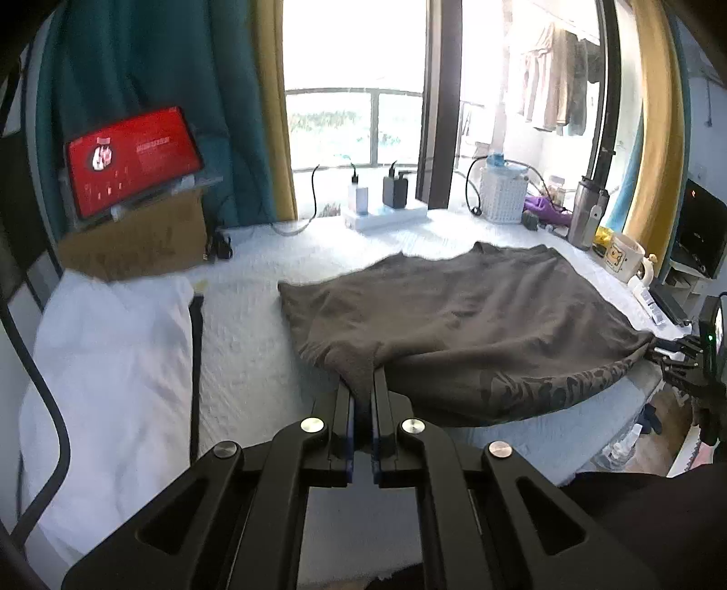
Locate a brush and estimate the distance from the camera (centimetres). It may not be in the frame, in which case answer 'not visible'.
not visible
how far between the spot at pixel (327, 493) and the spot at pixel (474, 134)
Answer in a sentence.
distance from the spot at pixel (327, 493) to the spot at pixel (474, 134) is roughly 269.7 centimeters
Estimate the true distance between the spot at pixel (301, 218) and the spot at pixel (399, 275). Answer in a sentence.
Taking depth into account, the spot at pixel (301, 218) and the spot at pixel (399, 275) are 29.4 centimeters apart.
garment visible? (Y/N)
Y
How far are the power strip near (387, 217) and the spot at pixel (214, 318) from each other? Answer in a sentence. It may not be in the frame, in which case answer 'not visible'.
The estimated distance from the spot at pixel (214, 318) to the power strip near (387, 217) is 38.3 centimeters.
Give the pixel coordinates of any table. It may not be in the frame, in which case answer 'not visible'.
(254, 345)
